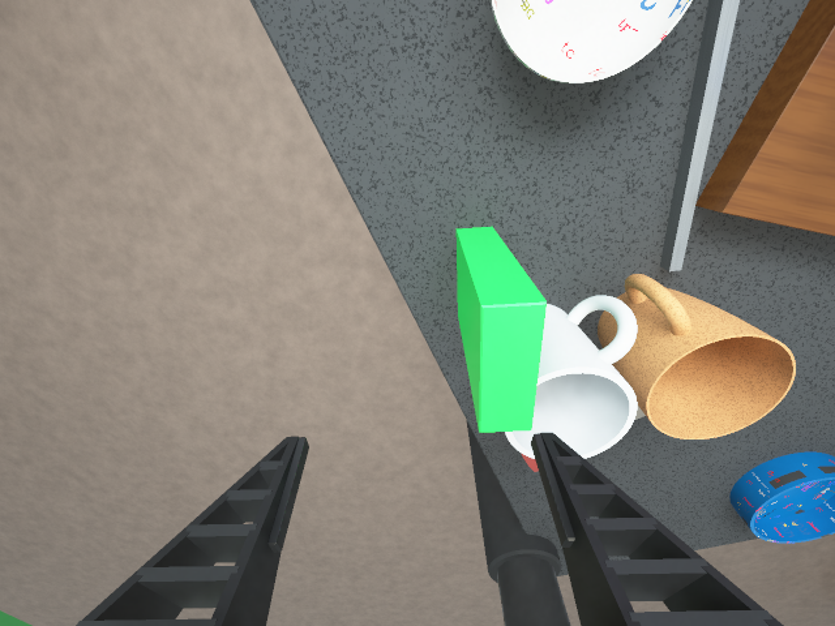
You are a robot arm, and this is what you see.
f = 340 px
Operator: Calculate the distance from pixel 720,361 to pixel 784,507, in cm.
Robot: 29.3
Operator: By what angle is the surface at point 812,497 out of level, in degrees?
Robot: 0
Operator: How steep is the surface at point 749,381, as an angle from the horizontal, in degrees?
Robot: 89
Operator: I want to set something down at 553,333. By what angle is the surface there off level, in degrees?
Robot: 88
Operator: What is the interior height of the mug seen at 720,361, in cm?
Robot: 7.8
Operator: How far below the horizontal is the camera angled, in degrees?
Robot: 62
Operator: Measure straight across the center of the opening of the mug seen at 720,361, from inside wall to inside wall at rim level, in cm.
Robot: 7.7
